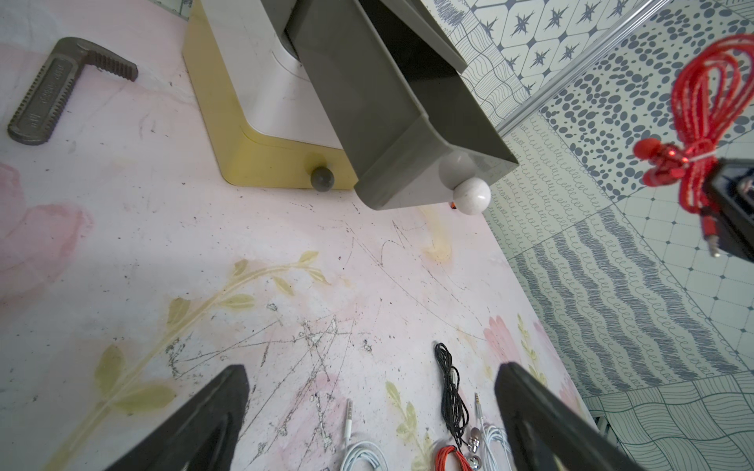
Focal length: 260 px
The tied red coil at <684, 170> or the white knob at <472, 195> — which is the hand nearer to?
Answer:
The white knob is closer.
